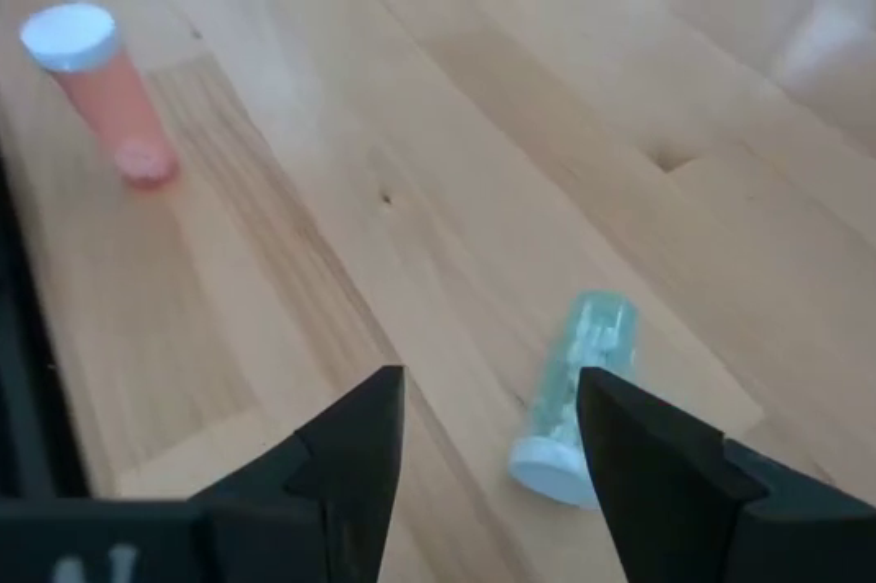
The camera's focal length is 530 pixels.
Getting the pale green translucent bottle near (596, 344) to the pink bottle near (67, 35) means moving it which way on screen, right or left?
left
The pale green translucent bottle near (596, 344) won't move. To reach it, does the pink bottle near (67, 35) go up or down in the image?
down
